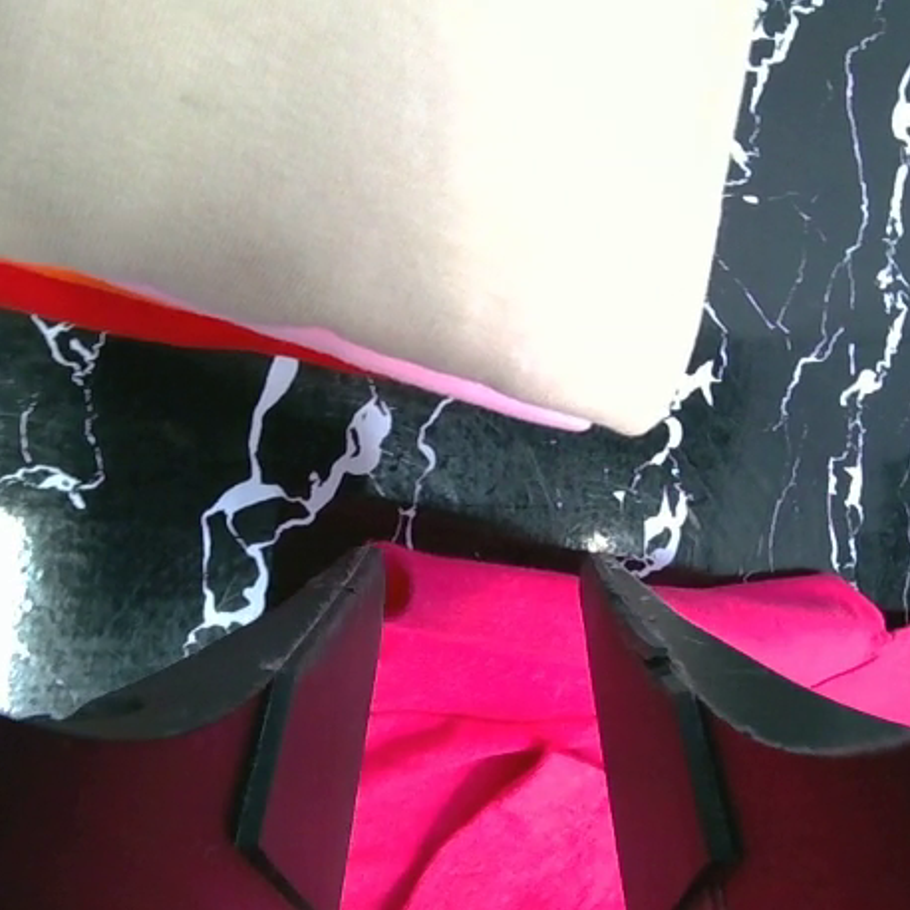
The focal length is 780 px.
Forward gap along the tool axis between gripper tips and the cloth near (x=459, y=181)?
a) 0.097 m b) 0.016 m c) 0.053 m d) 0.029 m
d
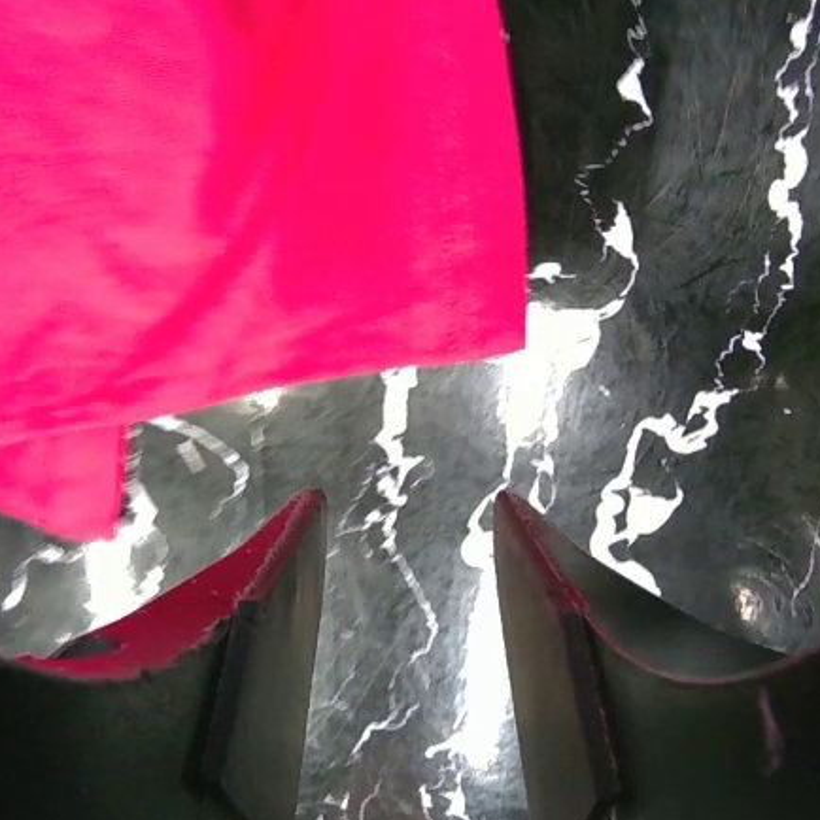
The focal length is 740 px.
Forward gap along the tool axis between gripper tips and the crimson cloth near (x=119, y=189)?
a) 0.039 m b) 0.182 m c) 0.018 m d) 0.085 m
d
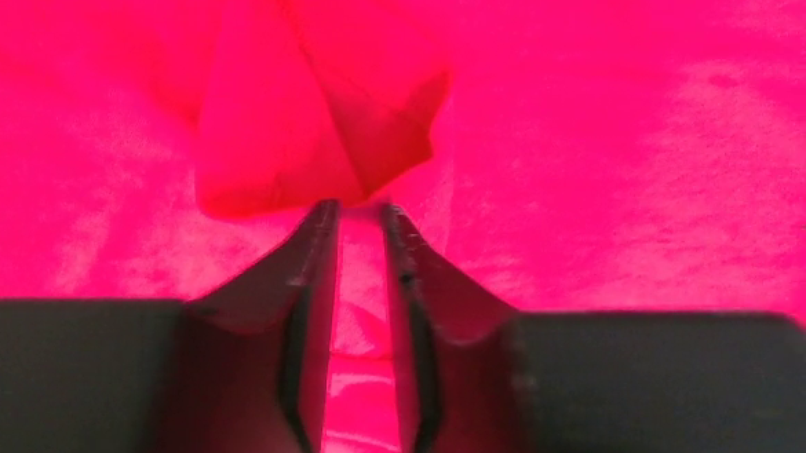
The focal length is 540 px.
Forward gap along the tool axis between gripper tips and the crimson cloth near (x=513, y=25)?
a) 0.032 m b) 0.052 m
b
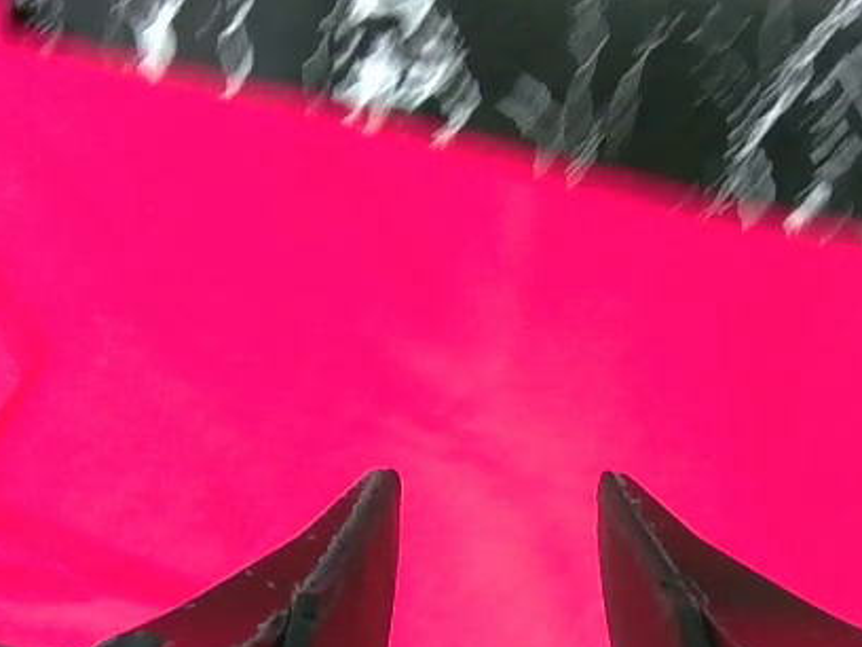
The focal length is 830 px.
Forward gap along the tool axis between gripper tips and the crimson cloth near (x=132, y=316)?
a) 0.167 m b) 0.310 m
a
